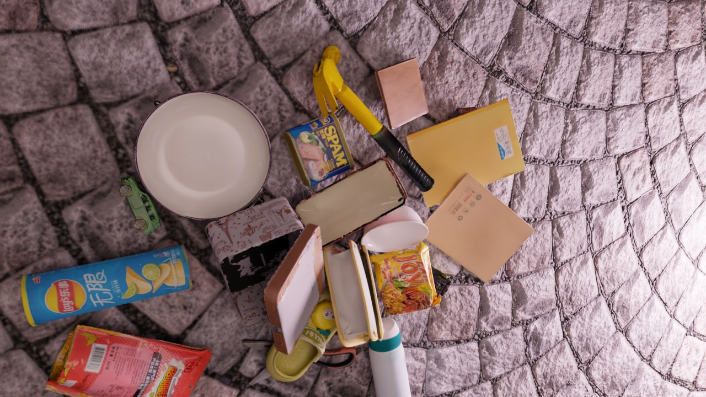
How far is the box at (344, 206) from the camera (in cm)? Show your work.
Edge pixels: (304, 225), (396, 174)
Real size ≈ 16.7 cm
Size in the image = √((396 − 304)² + (225 − 174)²) = 105 px
Focal length ≈ 510 px
Depth = focal length × real size ÷ size in the image = 510 × 16.7 ÷ 105 = 81.1 cm
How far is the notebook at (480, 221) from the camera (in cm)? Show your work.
Edge pixels: (441, 202), (508, 259)
Real size ≈ 17.2 cm
Size in the image = √((508 − 441)² + (259 − 202)²) = 88 px
Depth = focal length × real size ÷ size in the image = 510 × 17.2 ÷ 88 = 99.7 cm
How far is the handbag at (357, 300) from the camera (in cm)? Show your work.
Edge pixels: (348, 241), (369, 342)
Real size ≈ 17.4 cm
Size in the image = √((369 − 348)² + (342 − 241)²) = 103 px
Depth = focal length × real size ÷ size in the image = 510 × 17.4 ÷ 103 = 86.2 cm
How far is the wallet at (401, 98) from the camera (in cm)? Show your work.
Edge pixels: (394, 64), (410, 121)
Real size ≈ 10.1 cm
Size in the image = √((410 − 394)² + (121 − 64)²) = 59 px
Depth = focal length × real size ÷ size in the image = 510 × 10.1 ÷ 59 = 87.3 cm
